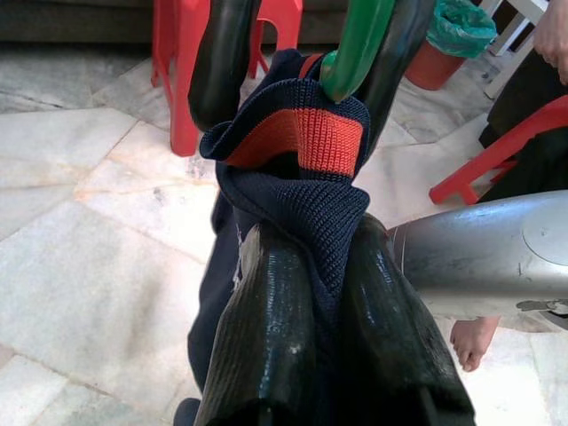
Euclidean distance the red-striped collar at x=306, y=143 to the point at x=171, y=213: 88.7 centimetres
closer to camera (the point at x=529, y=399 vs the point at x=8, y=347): the point at x=8, y=347
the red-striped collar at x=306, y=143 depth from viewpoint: 7.5 centimetres
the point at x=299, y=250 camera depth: 6.7 centimetres
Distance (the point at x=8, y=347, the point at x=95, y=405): 19.8 centimetres
